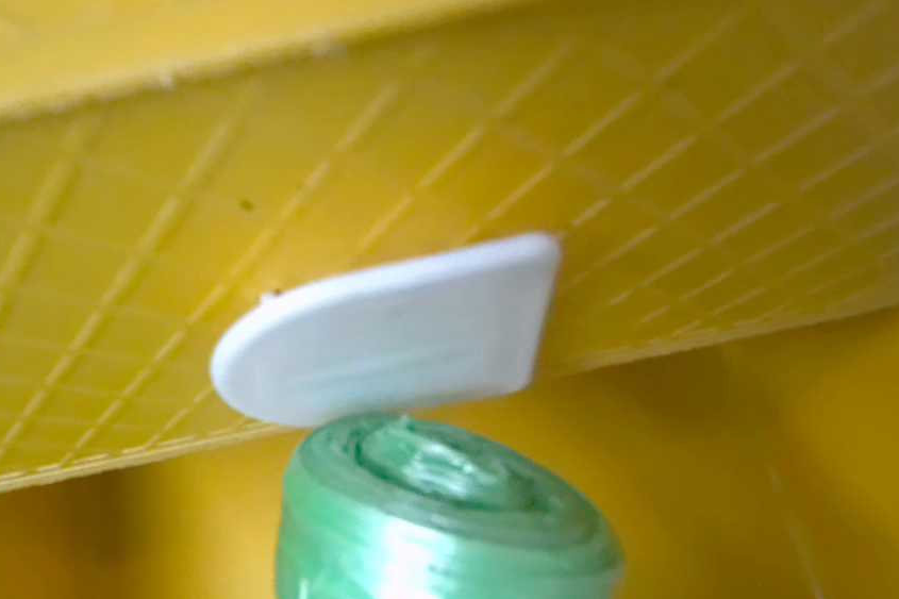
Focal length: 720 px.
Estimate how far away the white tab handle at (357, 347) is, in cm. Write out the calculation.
Physical size ≈ 3.5 cm
Endpoints: (212, 378), (549, 307)
Apparent size = √((549 − 212)² + (378 − 307)²) = 344 px
Depth = focal length × physical size ÷ apparent size = 720 × 3.5 ÷ 344 = 7.3 cm
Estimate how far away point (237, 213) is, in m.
0.062
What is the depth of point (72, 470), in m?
0.116
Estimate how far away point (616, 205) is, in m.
0.073
